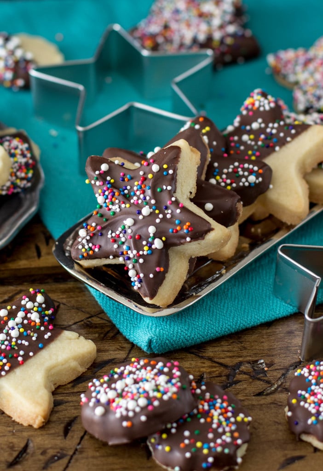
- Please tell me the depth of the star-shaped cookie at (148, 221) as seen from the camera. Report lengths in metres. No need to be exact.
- Looks like 0.38 metres.
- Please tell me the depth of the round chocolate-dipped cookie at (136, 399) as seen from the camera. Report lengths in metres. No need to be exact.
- Looks like 0.35 metres.
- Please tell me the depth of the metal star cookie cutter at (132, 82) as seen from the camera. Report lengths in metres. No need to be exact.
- Looks like 0.54 metres.
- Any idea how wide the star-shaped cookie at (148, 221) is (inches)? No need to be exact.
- 2 inches
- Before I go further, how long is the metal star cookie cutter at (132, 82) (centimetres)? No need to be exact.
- Looks like 10 centimetres.
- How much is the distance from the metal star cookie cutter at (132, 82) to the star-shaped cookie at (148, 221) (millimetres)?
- My estimate is 175 millimetres.
